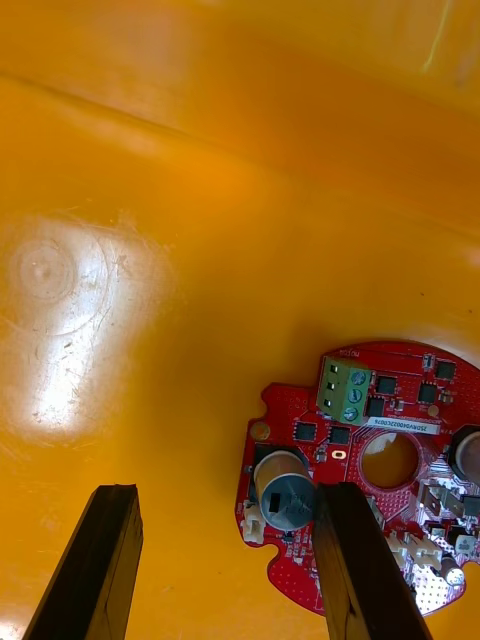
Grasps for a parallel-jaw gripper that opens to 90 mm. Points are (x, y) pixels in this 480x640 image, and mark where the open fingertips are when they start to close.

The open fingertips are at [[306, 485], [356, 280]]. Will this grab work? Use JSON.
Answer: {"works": false, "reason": "blocked"}

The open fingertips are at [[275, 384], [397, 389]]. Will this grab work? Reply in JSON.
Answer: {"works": true}

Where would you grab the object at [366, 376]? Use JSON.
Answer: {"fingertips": [[284, 382], [389, 388]]}

